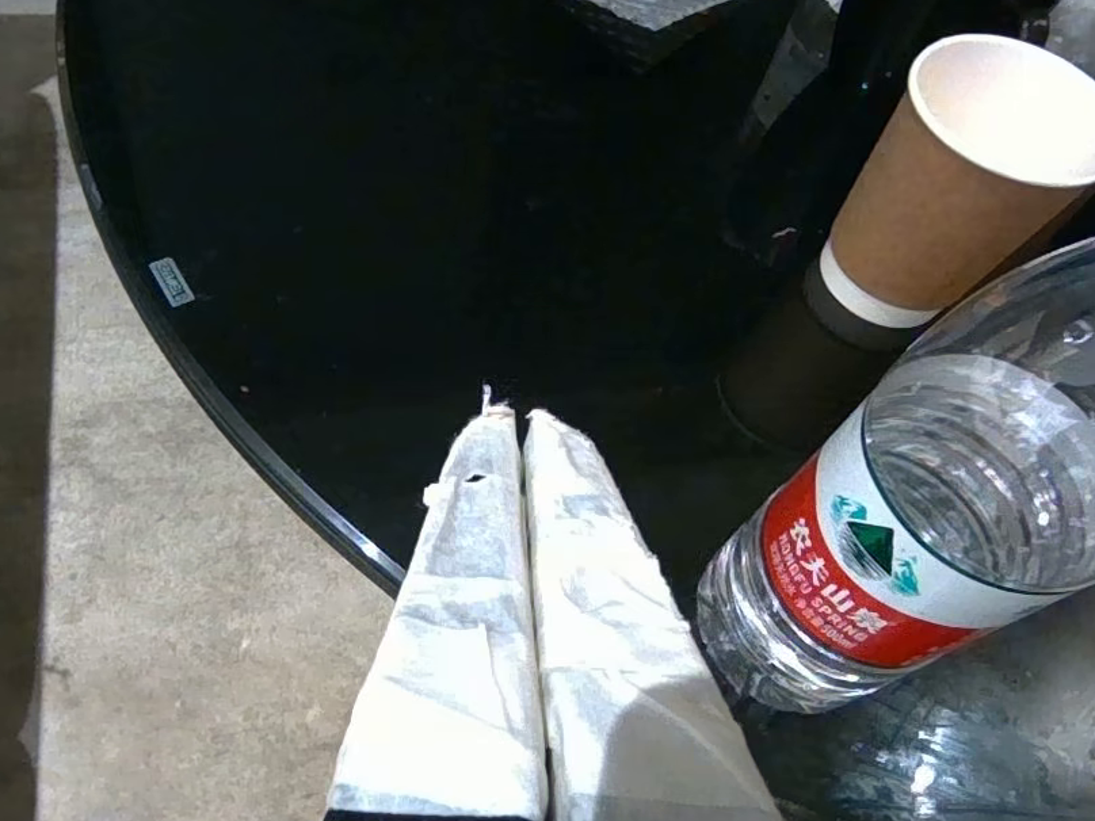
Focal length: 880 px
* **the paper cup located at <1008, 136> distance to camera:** 32.7 cm
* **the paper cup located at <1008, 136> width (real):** 7.1 cm
